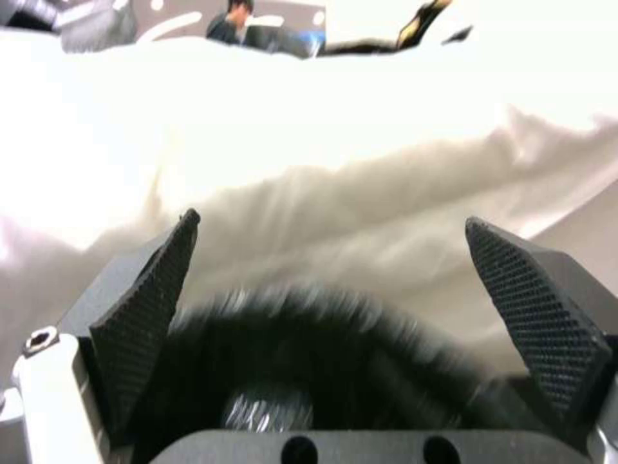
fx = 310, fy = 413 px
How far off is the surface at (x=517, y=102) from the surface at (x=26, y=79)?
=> 26.1cm
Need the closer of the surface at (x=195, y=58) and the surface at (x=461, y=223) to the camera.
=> The surface at (x=195, y=58)
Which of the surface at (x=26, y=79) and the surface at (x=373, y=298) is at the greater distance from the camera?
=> The surface at (x=373, y=298)
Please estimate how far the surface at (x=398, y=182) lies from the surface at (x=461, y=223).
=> 4.7cm
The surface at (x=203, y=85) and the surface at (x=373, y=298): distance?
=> 13.6cm
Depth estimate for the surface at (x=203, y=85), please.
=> 16.0cm
